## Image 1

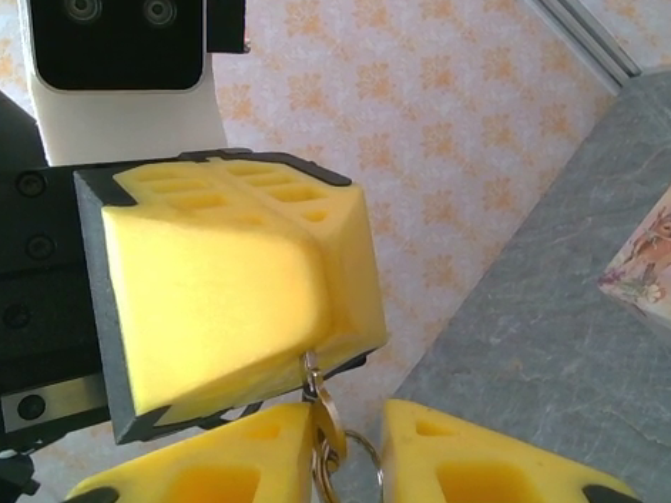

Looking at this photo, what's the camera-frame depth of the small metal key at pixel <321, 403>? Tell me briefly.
Estimated at 9.3 cm.
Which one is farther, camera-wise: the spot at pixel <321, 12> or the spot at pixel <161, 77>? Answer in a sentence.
The spot at pixel <321, 12>, it's more distant.
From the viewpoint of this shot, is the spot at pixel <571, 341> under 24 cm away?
no
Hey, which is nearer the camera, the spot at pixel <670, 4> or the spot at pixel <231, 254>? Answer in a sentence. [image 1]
The spot at pixel <231, 254> is nearer the lens.
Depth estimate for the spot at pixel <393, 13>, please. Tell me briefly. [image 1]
Depth: 73.4 cm.
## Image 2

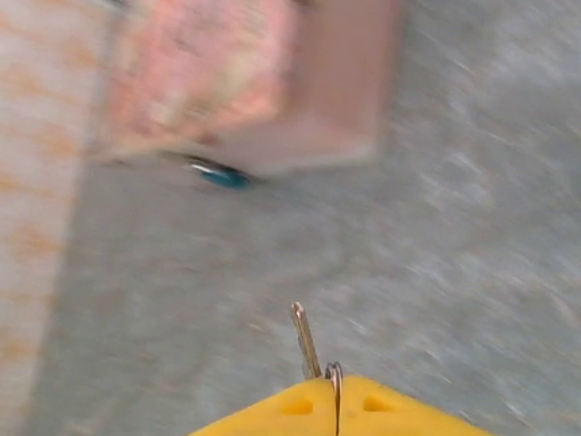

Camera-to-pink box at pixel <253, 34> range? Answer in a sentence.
That's 29.1 cm.
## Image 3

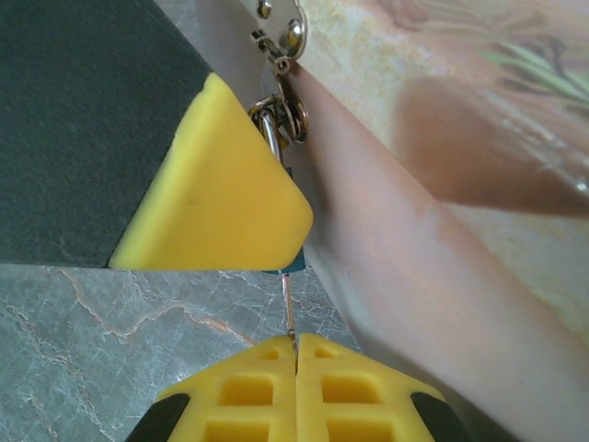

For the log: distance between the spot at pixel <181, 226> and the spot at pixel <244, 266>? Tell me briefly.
About 1.8 cm.
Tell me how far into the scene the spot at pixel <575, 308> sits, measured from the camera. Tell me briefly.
Roughly 4.1 cm from the viewpoint.
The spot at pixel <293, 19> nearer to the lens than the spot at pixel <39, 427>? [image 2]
yes
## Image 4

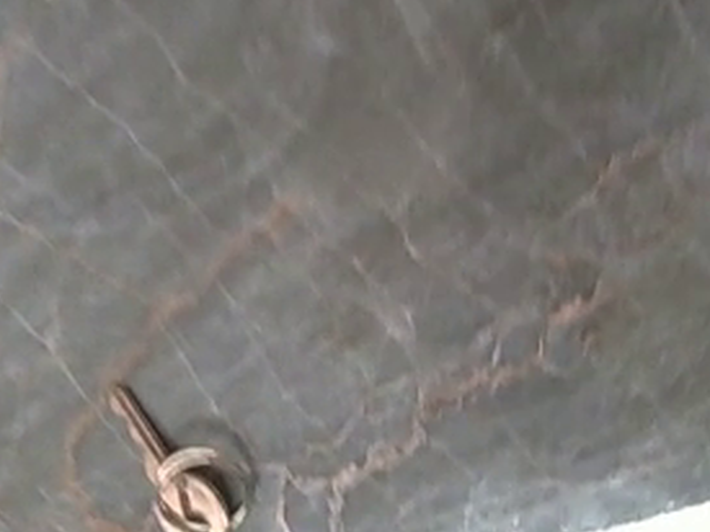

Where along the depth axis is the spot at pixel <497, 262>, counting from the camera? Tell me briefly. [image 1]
Looks like 75.5 cm.
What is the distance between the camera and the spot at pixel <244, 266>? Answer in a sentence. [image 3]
I'd say 7.3 cm.
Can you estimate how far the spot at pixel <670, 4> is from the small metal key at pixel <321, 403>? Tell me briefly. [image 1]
76.4 cm
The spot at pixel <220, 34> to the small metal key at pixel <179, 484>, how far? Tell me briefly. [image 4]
Straight line: 7.2 cm.
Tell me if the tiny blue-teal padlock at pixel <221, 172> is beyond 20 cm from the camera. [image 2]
yes
